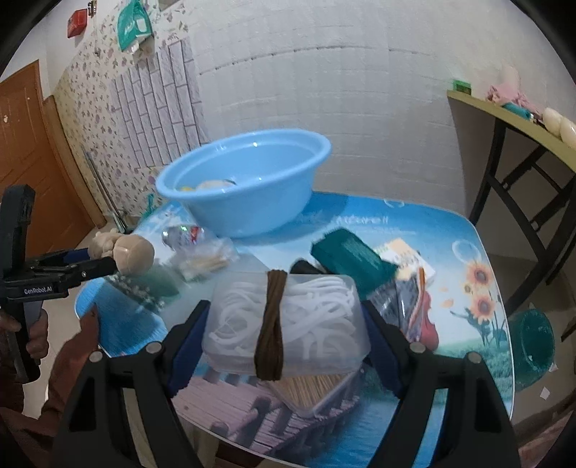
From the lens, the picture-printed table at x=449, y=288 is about nineteen centimetres away.
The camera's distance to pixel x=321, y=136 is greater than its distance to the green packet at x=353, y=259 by ten centimetres.
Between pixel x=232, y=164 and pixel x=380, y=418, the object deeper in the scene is pixel x=232, y=164.
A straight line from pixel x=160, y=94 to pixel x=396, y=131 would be ninety-seven centimetres long.
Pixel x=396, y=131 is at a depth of sixty centimetres.
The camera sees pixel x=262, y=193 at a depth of twenty-two centimetres.
